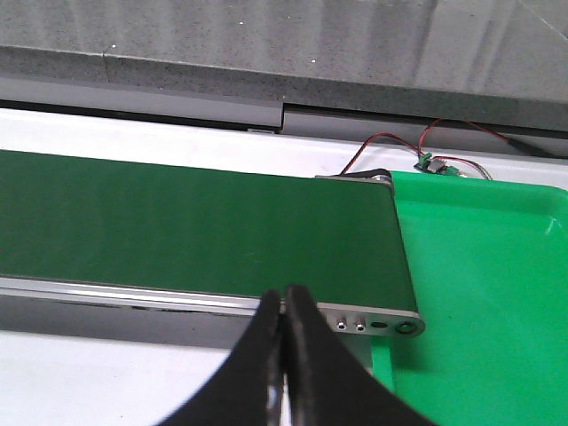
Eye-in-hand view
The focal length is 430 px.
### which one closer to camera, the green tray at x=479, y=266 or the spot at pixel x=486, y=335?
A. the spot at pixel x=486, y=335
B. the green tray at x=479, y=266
A. the spot at pixel x=486, y=335

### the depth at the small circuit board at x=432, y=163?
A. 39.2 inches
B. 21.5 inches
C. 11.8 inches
B. 21.5 inches

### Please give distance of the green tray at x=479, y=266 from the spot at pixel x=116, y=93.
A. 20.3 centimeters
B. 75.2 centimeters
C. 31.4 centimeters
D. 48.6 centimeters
D. 48.6 centimeters

